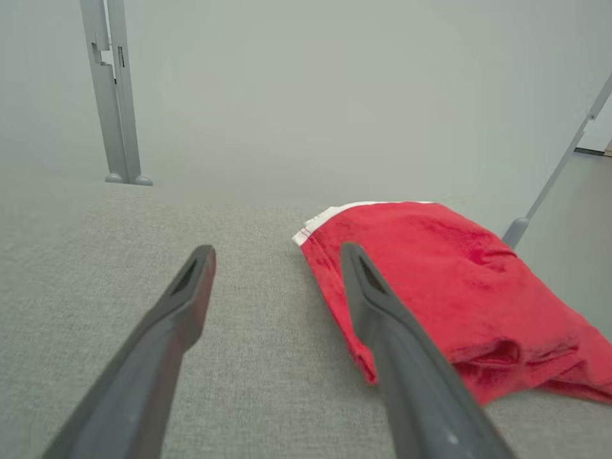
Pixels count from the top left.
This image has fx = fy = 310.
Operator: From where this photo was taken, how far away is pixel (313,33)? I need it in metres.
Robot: Roughly 0.578 m from the viewpoint.
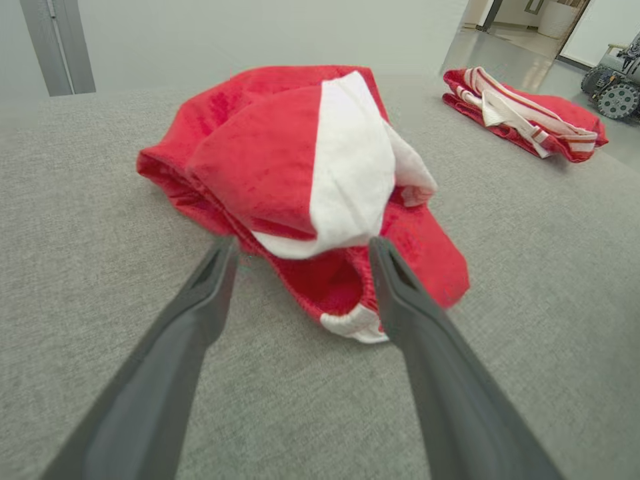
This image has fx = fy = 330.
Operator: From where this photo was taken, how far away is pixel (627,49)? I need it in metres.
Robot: Roughly 2.115 m from the viewpoint.
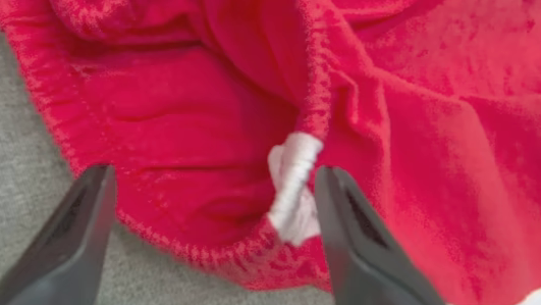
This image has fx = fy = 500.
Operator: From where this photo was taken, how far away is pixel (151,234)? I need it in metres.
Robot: Roughly 0.111 m from the viewpoint.
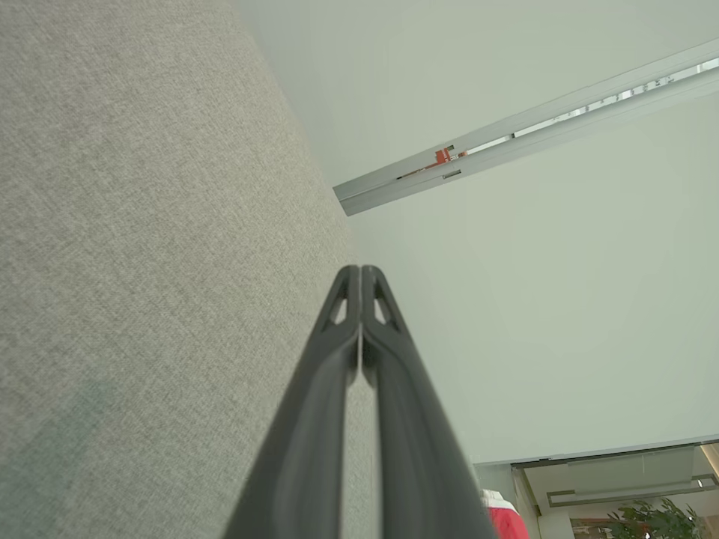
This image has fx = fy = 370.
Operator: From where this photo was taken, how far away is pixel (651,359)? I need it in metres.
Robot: Roughly 0.879 m from the viewpoint.
